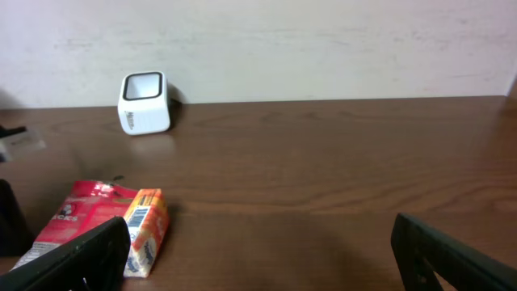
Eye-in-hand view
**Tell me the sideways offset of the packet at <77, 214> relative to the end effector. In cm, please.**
left by 19.6

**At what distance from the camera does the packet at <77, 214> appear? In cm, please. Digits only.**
28.2

